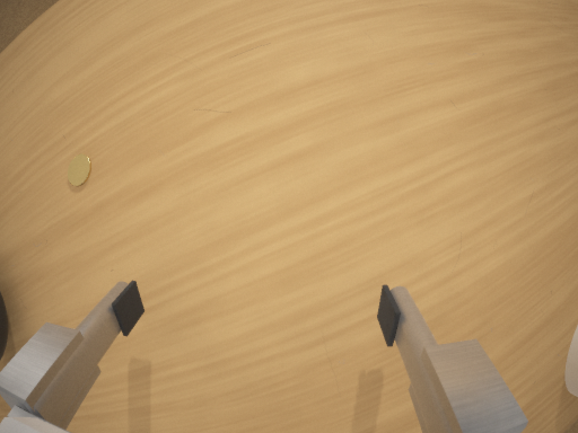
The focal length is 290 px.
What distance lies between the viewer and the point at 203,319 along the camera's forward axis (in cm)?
13.7

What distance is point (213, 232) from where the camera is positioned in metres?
0.14

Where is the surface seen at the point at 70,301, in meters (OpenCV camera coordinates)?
(-0.136, 0.051, 0.140)

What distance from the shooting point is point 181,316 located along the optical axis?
0.451 feet

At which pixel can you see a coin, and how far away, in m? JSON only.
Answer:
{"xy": [79, 169], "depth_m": 0.144}

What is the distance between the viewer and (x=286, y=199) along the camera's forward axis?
0.461 feet

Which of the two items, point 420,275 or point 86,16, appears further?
point 86,16

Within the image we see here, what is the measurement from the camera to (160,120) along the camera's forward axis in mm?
147

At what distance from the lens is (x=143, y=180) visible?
0.472ft

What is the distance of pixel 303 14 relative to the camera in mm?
150

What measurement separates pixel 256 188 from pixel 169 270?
0.06 metres

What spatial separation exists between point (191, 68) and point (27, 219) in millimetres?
153

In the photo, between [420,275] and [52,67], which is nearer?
[420,275]

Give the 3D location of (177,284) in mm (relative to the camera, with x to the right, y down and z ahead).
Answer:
(-57, 35, 139)

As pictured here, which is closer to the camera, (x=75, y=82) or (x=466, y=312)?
(x=466, y=312)

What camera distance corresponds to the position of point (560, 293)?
0.425 feet

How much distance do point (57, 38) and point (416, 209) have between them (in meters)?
0.30

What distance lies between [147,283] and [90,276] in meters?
0.04
